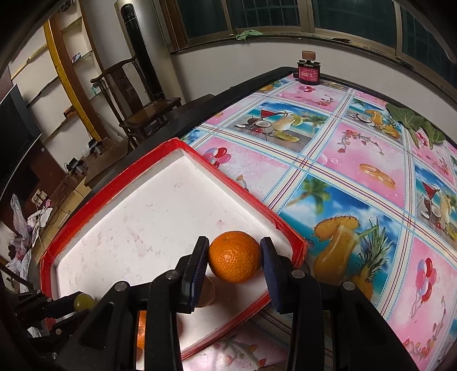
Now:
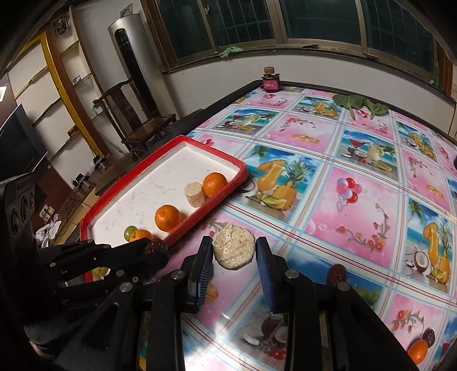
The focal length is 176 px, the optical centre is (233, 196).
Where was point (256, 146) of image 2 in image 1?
[307, 177]
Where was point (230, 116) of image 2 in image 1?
[256, 111]
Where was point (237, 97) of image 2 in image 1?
[262, 85]
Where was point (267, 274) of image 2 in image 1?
on the gripper
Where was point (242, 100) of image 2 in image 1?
[270, 89]
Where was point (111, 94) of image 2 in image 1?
[111, 73]
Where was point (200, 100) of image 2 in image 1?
[211, 85]
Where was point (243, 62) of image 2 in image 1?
[262, 47]
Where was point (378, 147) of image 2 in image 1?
[446, 199]
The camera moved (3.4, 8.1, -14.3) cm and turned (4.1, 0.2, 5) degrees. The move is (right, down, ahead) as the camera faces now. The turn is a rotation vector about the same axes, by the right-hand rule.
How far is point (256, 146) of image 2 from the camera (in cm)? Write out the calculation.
Match in image 1: (307, 177)
Lens distortion: too large to triangulate
Estimated depth ≈ 32.0 cm
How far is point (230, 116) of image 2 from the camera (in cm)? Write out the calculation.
Match in image 1: (256, 111)
Lens distortion: too large to triangulate
Estimated depth ≈ 43.4 cm
